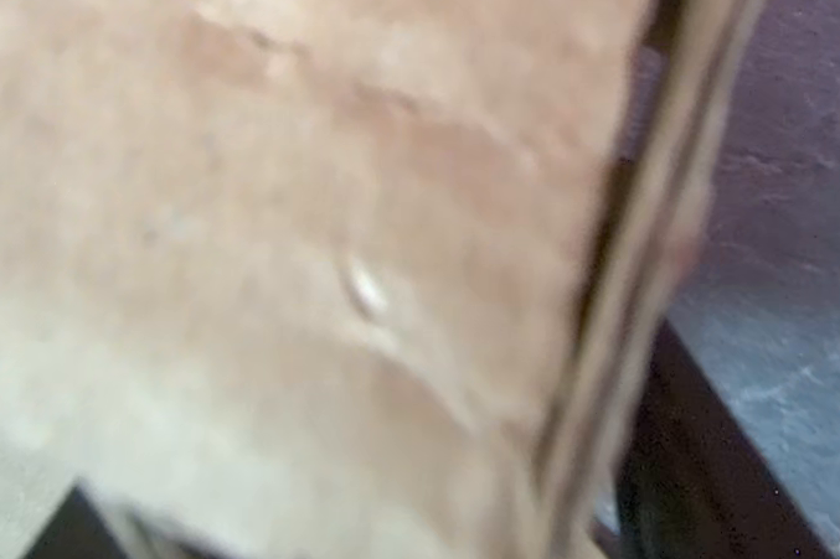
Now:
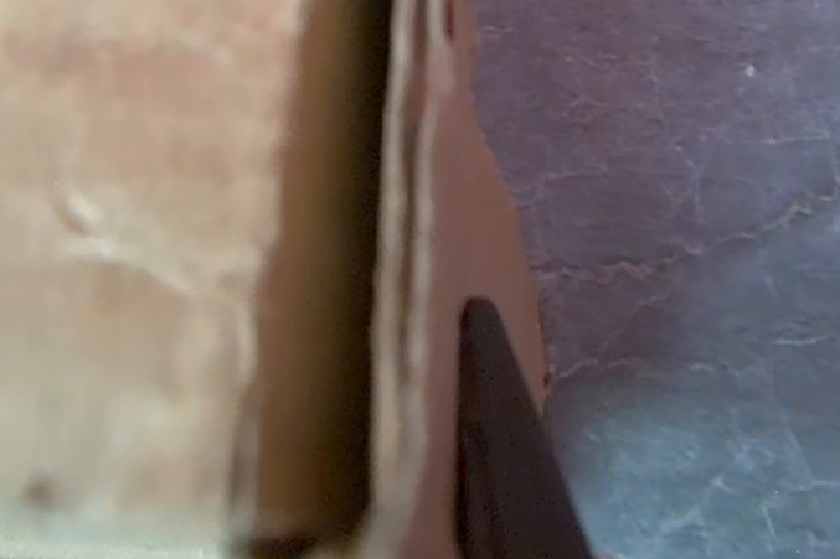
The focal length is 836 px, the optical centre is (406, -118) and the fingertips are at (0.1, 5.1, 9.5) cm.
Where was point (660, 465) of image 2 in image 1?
[752, 342]
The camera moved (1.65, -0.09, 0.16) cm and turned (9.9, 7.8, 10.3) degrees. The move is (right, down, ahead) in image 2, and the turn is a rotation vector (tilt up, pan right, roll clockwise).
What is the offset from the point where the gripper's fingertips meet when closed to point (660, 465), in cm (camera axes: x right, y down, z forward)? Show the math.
Same point in image 1: (752, 342)
Lens distortion: small, but non-square pixels can throw off triangulation
Depth ≈ 16.7 cm
Right of the camera ≈ 5.1 cm
Down from the camera ≈ 10.9 cm
From the fingertips = (right, down, depth) - fingertips = (5.1, 10.9, 16.7) - (0.1, 5.1, 9.5) = (5.0, 5.8, 7.2) cm
Between the fingers? no
